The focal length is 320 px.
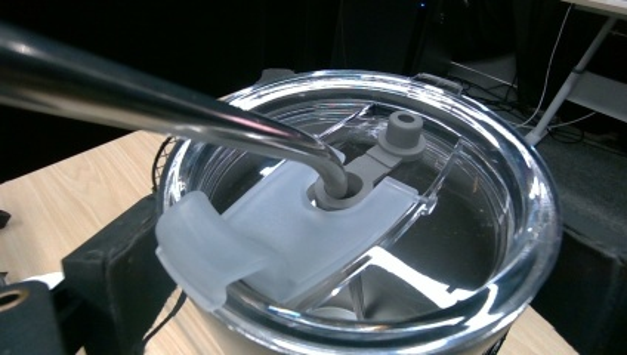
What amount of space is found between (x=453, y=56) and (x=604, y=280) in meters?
2.202

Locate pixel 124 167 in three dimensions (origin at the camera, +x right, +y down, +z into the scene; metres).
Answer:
(-0.293, -0.015, 0.499)

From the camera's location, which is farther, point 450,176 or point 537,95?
point 537,95

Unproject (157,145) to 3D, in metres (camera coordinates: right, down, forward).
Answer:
(-0.263, -0.053, 0.541)

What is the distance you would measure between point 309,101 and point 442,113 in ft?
0.154

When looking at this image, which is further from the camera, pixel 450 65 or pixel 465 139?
pixel 450 65

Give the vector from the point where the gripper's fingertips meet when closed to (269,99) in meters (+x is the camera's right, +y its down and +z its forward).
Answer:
(-0.024, -0.034, 0.002)

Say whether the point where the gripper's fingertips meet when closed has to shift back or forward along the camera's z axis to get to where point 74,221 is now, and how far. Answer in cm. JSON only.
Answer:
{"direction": "forward", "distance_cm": 31.1}

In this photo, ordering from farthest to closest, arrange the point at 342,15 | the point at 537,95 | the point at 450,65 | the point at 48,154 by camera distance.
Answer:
the point at 450,65, the point at 537,95, the point at 342,15, the point at 48,154

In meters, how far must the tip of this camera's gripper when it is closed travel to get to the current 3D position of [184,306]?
0.312

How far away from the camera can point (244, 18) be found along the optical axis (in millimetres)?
1344

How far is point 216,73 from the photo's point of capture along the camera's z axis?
1.370 m

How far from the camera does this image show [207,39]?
1.254 metres

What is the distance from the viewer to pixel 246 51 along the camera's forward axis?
56.46 inches

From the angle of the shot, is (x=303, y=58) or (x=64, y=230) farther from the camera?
(x=303, y=58)

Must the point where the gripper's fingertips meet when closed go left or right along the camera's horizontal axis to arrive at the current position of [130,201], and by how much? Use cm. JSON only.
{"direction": "left", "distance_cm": 26.5}

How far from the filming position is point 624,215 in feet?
4.467

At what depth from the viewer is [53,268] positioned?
0.375 metres

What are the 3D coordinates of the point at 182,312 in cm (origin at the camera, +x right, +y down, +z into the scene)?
(-14.1, 14.6, 34.5)

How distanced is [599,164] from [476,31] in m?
0.944

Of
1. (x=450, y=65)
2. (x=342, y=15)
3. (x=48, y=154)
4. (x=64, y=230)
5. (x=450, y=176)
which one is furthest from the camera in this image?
(x=450, y=65)

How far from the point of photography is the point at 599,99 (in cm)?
148.5

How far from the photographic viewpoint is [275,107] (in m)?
0.114

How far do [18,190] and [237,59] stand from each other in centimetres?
110.5

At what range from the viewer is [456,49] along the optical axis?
1.911 metres

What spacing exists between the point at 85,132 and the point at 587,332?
1.261 m

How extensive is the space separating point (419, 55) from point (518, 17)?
589mm
